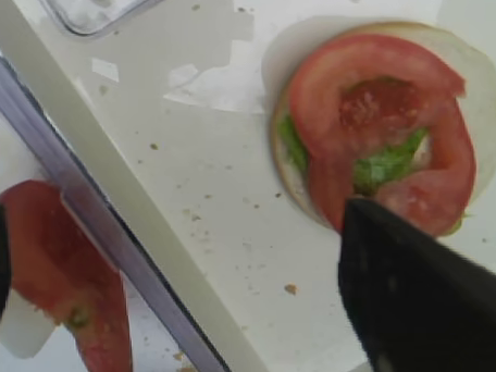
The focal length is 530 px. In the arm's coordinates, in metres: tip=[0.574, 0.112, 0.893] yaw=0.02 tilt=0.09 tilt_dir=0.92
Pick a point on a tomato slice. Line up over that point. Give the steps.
Tomato slice: pixel (60, 272)
Going straight down, the gripper lands at: (158, 107)
Error right in the picture ≈ -0.037 m
Error up in the picture ≈ -0.048 m
Picture right, in the arm's axes = (cos(yaw), sin(yaw)) = (cos(0.02), sin(0.02)) = (1.000, 0.020)
Picture up, in the arm's axes = (-sin(yaw), cos(yaw)) = (-0.020, 1.000)
Move = error right × picture right + error up × picture up = -0.037 × (1.000, 0.020) + (-0.048) × (-0.020, 1.000) = (-0.036, -0.049) m
Goal = tip + move = (0.574, 0.112) + (-0.036, -0.049) = (0.538, 0.063) m
Length of the move = √((-0.036)² + (-0.049)²) = 0.061 m
Lined up before moving (within 0.02 m)? 0.061 ≥ 0.02, so no
